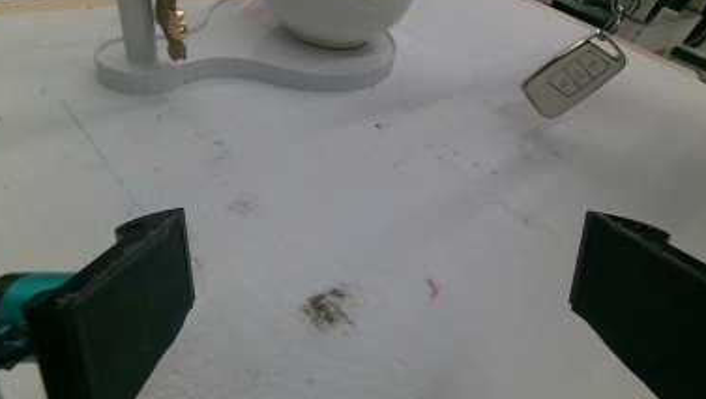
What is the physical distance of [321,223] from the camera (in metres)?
0.219

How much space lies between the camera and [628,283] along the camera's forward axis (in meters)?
0.081

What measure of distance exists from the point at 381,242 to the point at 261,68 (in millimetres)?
171

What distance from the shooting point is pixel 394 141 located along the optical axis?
0.290 metres

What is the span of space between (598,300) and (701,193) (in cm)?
32.8

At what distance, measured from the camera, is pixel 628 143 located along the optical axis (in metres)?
0.367

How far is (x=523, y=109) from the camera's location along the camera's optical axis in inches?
14.52

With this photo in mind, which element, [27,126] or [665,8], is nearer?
[27,126]

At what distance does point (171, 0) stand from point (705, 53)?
11.142 ft

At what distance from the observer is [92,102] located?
0.251 meters

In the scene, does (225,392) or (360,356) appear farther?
(360,356)

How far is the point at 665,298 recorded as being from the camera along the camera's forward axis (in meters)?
0.073

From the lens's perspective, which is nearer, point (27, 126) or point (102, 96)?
point (27, 126)

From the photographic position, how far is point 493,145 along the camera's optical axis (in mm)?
314

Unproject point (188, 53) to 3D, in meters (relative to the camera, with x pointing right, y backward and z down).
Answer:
(-0.119, -0.290, -0.105)

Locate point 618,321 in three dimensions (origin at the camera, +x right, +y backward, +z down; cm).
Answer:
(5.4, -8.4, 2.5)

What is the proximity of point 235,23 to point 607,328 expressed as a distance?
1.130ft

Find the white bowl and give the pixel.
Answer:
(338, 12)

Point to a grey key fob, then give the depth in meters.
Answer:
(573, 72), 0.326 meters

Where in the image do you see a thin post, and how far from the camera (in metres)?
(135, 23), 0.250 metres
